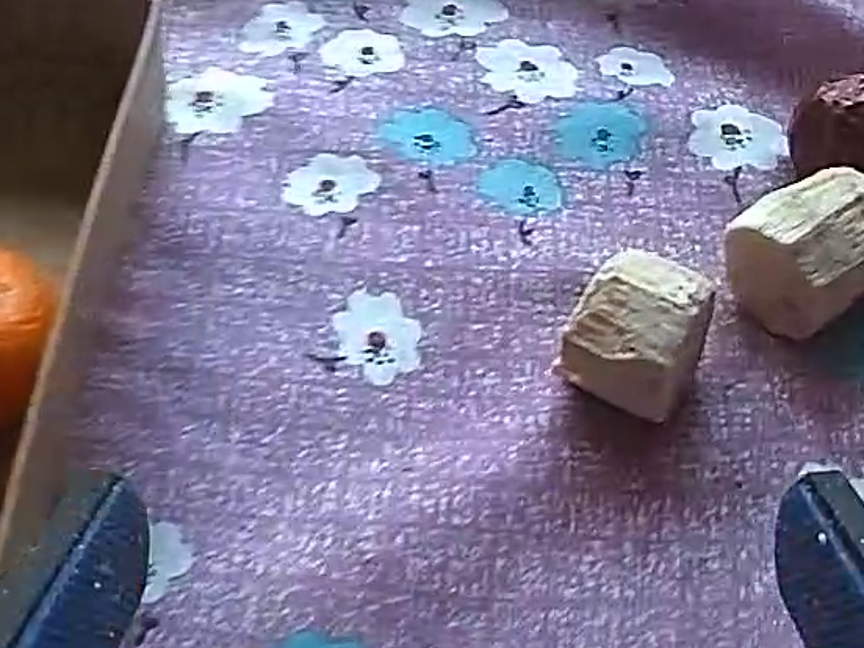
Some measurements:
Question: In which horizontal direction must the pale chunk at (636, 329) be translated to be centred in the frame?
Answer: left

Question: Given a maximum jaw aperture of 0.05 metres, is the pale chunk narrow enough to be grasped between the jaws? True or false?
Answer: true

